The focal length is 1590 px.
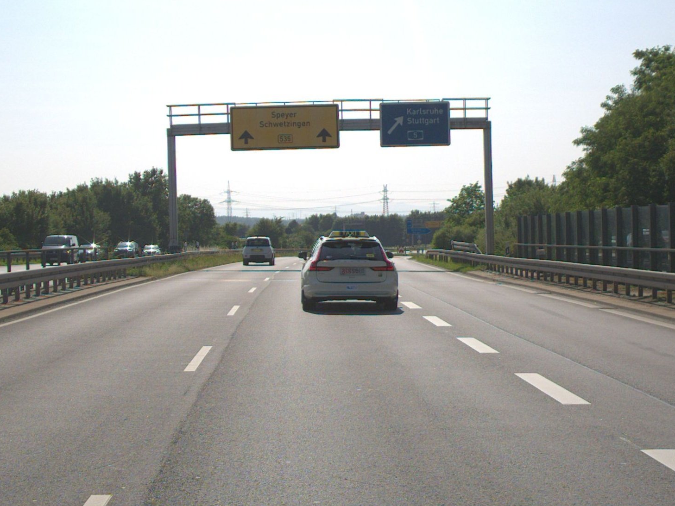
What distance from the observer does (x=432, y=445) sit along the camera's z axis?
11.5 m

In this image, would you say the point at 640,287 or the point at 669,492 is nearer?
the point at 669,492

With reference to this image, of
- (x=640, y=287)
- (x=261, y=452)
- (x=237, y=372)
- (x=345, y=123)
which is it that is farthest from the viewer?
(x=345, y=123)

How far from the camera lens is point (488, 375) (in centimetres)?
1735

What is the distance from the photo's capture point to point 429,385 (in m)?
16.0

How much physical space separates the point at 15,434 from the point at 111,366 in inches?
230

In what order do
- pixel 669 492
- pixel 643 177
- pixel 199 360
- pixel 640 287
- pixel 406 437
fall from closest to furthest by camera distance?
1. pixel 669 492
2. pixel 406 437
3. pixel 199 360
4. pixel 640 287
5. pixel 643 177

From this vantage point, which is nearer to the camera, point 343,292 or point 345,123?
point 343,292

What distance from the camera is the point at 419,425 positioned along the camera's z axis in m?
12.7

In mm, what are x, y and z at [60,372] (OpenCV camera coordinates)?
(-3024, 1298, 17349)

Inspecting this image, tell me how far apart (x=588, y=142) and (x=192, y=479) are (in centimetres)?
7014

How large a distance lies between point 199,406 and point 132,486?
4.41 m

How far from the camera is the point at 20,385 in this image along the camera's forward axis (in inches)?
625

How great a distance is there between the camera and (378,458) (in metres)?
10.8

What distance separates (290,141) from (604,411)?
63.3m

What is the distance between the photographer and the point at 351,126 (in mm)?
76430

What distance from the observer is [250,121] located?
76434mm

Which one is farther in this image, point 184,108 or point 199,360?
point 184,108

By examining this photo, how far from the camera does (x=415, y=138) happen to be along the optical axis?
76.4m

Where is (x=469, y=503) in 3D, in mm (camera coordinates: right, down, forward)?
(750, 1418, 9042)

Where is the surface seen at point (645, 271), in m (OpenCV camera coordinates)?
(6.44, 0.39, 33.28)

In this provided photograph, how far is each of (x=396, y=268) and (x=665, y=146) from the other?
4106 cm

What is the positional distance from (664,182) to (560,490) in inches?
2272
